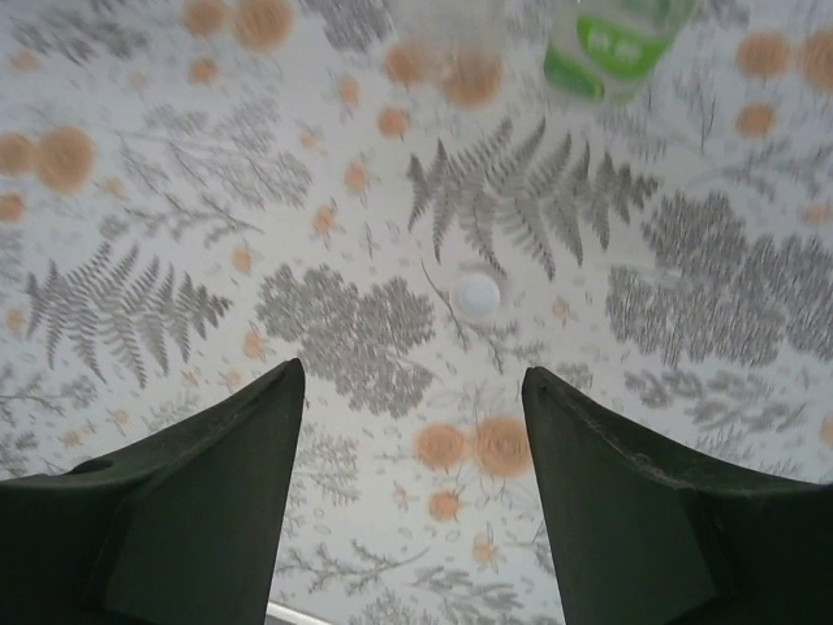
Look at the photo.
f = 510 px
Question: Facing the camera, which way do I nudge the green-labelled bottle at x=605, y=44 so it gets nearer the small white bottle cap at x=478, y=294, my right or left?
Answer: right

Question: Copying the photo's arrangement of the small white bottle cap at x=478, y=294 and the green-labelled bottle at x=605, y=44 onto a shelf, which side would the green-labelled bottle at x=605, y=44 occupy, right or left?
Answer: right

